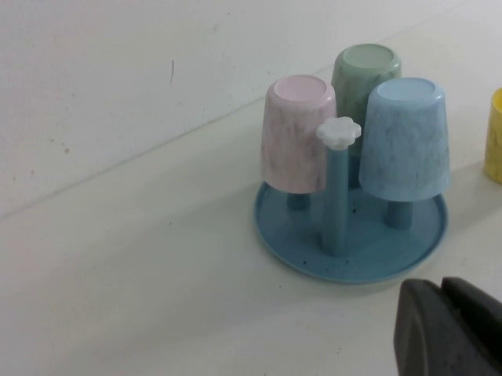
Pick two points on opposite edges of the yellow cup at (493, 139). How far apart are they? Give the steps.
Actual size ≈ 8.7 cm
Opposite edges: (493, 96), (493, 178)
Apparent size = 178 - 96 = 82 px
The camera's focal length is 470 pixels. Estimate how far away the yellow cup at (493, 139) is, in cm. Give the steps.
Depth = focal length * actual size / apparent size = 470 * 8.7 / 82 = 49.9 cm
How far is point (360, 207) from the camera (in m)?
0.500
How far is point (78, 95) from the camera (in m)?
0.523
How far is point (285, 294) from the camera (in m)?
0.433
